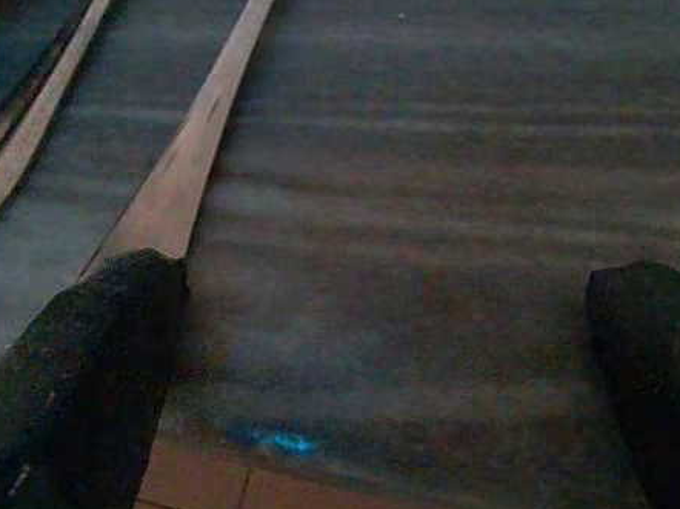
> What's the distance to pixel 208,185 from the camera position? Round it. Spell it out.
twelve centimetres
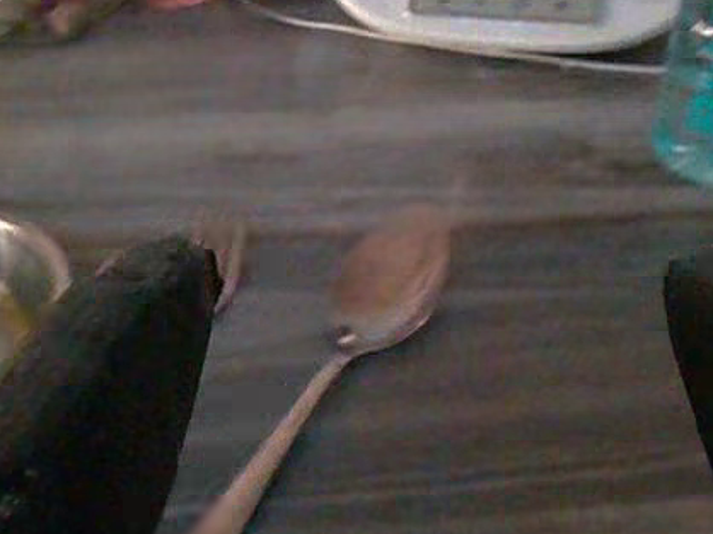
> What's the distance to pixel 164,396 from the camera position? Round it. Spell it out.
eight centimetres
